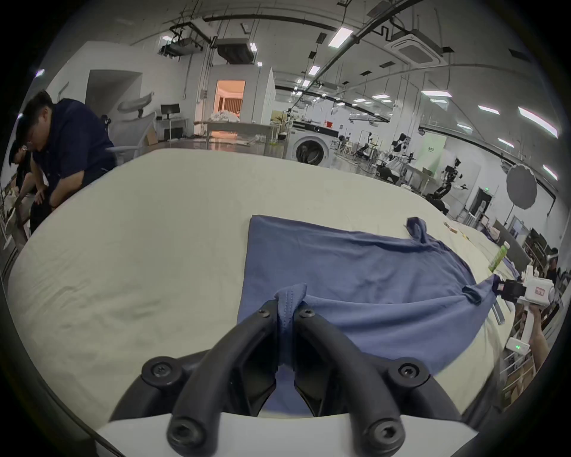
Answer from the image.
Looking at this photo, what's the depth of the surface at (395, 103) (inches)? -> 186.7 in
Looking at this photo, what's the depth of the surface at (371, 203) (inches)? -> 23.8 in
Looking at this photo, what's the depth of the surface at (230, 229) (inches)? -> 12.4 in
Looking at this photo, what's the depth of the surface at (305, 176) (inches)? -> 27.8 in
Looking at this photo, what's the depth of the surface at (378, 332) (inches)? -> 6.1 in
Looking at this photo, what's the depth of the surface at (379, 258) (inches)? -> 12.9 in
